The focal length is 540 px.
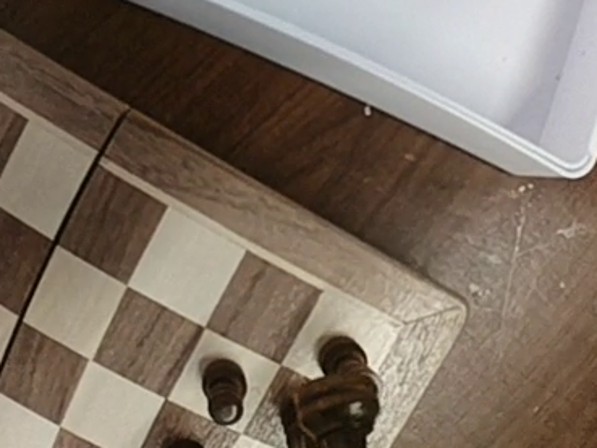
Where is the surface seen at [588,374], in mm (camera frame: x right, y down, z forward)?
(140, 75, 234)

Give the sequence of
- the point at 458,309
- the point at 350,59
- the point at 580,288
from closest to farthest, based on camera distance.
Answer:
the point at 350,59
the point at 458,309
the point at 580,288

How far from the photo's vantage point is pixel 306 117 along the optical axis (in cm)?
20.6

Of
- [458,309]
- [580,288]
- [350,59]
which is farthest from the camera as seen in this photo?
[580,288]

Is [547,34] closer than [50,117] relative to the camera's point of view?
No

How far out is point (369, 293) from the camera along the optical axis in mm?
190

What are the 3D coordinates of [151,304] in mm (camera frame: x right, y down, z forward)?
(-50, 27, 180)

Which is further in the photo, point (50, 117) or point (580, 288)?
point (580, 288)

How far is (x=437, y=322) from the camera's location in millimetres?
195

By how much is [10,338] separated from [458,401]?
184 mm

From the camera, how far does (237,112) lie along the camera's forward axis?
0.202 metres

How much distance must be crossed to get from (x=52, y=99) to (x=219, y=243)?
7.5 cm

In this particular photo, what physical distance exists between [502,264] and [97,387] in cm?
16.9

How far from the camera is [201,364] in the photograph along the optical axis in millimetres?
184

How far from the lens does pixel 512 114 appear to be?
0.212 m

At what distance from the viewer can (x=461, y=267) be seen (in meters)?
0.219

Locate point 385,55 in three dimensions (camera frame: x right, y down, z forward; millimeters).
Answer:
(33, -66, 204)

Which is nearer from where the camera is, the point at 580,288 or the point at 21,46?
the point at 21,46

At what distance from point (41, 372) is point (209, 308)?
0.067 meters

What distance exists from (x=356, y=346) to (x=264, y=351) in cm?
3.2

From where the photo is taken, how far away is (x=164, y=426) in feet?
0.606

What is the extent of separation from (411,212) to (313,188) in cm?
4.1

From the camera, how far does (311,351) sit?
0.189m
